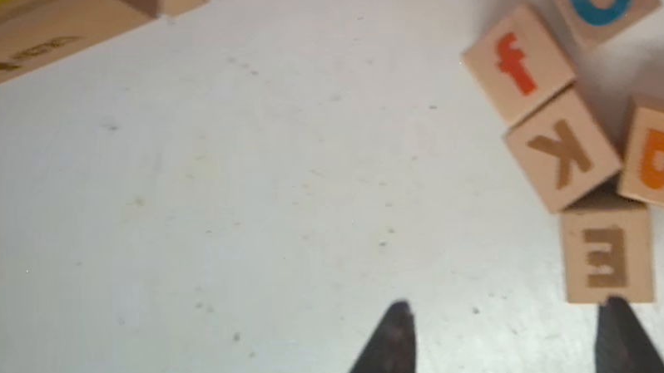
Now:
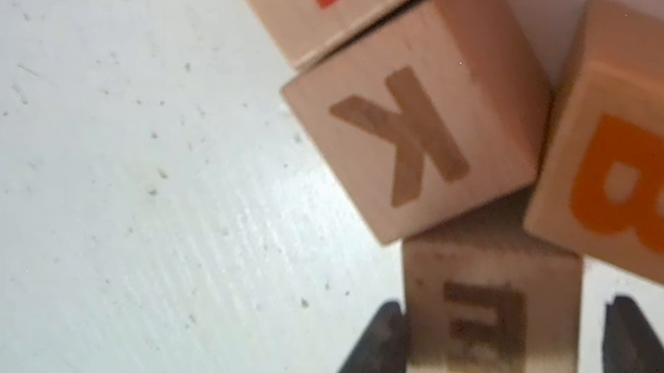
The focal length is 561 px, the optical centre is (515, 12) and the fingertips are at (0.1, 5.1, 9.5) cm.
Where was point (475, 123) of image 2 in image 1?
[593, 142]
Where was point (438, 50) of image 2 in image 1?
[576, 109]
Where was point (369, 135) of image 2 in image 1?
[545, 154]
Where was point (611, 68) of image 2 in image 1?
[649, 110]
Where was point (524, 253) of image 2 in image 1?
[620, 208]
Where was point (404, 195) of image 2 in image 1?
[563, 183]
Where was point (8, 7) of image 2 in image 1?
[311, 135]
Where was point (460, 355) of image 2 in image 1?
[593, 275]
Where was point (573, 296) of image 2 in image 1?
[647, 227]
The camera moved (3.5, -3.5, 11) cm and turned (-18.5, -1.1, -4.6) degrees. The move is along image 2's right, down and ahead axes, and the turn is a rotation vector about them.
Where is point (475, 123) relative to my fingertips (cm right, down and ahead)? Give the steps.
Match in image 1: (593, 142)
Lens distortion: small, but non-square pixels can throw off triangulation
Depth ≈ 8.3 cm
Right of the camera = (x − centre x) × depth ÷ focal length = (475 − 515) × 8.3 ÷ 561 = -0.6 cm
Down from the camera = (y − centre y) × depth ÷ focal length = (123 − 12) × 8.3 ÷ 561 = 1.6 cm
From the fingertips = (right, down, depth) − fingertips = (-0.6, 1.6, 8.3) − (0.1, 5.1, 9.5) = (-0.7, -3.5, -1.2) cm
Between the fingers? no
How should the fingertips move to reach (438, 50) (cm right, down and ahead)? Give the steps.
Match in image 1: (576, 109)
Lens distortion: small
Corrected for the turn = (576, 109) rotated by (18.5, 1.1, 4.6) degrees = (586, -69)
Shift in x = 586 − 438 = 148 px
Pixels from centre = 586 − 515 = 71 px
Depth = (focal length × move right − pixels from centre × move ahead) ÷ shift = (561 × 3.5 − 71 × 11) ÷ 148 = (1963.5 − 781) ÷ 148 = 1182.5 ÷ 148 = 8.0 cm
Right of the camera = (x − centre x) × depth ÷ focal length = (438 − 515) × 8.0 ÷ 561 = -1.1 cm
Down from the camera = (y − centre y) × depth ÷ focal length = (50 − 12) × 8.0 ÷ 561 = 0.5 cm
From the fingertips = (right, down, depth) − fingertips = (-1.1, 0.5, 8.0) − (0.1, 5.1, 9.5) = (-1.2, -4.6, -1.5) cm
Between the fingers? no
